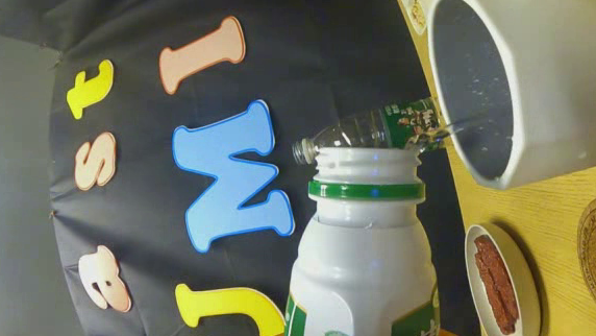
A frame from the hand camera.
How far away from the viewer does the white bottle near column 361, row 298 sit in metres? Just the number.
0.091

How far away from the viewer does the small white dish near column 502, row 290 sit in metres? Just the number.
0.338

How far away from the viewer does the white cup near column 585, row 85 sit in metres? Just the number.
0.076

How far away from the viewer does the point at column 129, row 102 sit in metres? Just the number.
0.933

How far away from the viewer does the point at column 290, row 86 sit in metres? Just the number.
0.797

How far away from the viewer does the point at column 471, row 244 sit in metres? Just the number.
0.434

